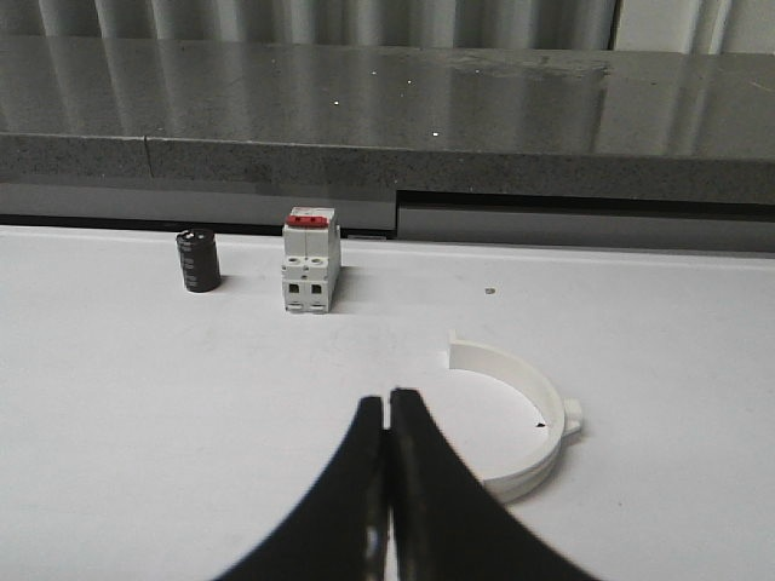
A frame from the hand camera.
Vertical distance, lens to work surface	25.8 cm
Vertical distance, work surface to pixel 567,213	3.4 cm
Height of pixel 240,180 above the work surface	6.4 cm
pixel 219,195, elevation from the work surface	4.3 cm
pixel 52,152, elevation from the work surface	8.1 cm
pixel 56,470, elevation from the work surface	0.0 cm
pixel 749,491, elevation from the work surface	0.0 cm
